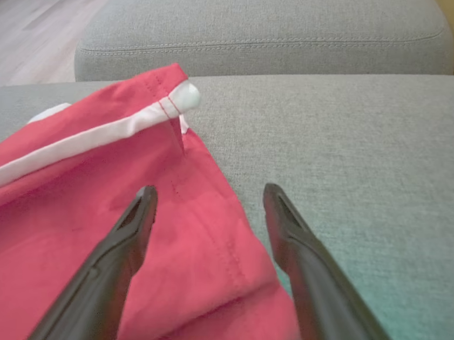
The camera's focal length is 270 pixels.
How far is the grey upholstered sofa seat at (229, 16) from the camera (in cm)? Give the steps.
Physical size ≈ 50.6 cm
Edge pixels: (92, 19), (441, 12)
Apparent size = √((441 − 92)² + (19 − 12)²) = 349 px
Depth = focal length × physical size ÷ apparent size = 270 × 50.6 ÷ 349 = 39.1 cm
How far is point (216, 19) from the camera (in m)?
0.36
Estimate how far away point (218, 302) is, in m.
0.10
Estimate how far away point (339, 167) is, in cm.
14.6
